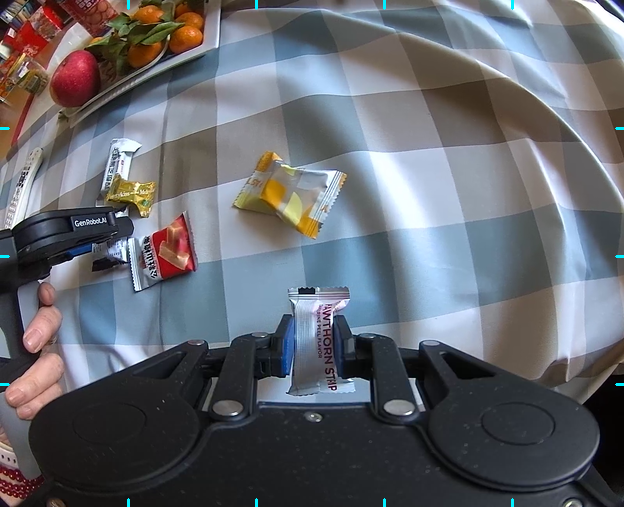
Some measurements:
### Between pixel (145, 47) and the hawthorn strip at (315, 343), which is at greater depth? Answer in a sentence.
It would be pixel (145, 47).

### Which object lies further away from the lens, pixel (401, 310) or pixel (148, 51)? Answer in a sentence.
Pixel (148, 51) is further away.

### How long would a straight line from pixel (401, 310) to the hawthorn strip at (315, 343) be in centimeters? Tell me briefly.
Estimated: 9 cm.

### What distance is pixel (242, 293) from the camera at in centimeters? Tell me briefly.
Looks like 22 cm.

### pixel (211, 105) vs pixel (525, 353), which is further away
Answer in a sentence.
My answer is pixel (211, 105).

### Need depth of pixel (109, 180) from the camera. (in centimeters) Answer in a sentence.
Pixel (109, 180) sits about 23 cm away.

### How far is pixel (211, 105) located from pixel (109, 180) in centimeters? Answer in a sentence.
It's about 13 cm.

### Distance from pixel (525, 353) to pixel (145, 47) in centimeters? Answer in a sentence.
The distance is about 47 cm.

